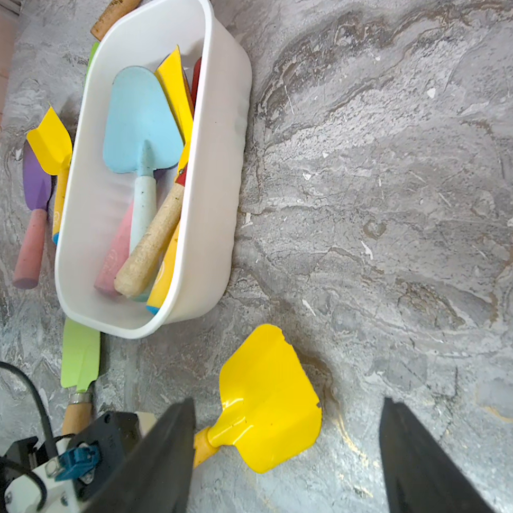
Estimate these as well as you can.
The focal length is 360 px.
how much further does the gripper need to advance to be level with the yellow blade at pixel <270, 401>
(a) 10.0 cm
(b) 14.1 cm
-> (a)
how much further does the gripper need to advance to be level with the white storage box at pixel <220, 171>
(a) 2.7 cm
(b) 18.3 cm
(c) 5.1 cm
(d) 9.6 cm
-> (b)
Is the white storage box at pixel <220, 171> on the gripper's line, within 2 cm?
(a) No
(b) Yes
-> (a)
